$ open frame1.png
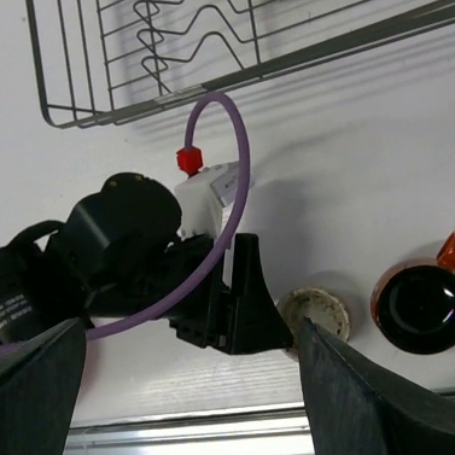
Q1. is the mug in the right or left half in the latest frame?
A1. Right.

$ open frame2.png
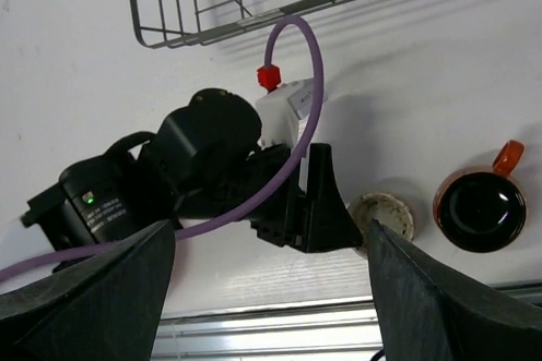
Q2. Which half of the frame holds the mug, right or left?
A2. Right.

